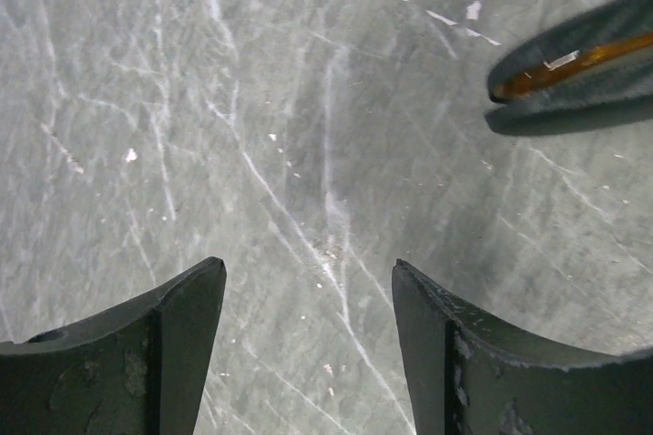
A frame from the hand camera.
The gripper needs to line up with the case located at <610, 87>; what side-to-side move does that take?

97 mm to the right

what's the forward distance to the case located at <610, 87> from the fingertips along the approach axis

30 mm

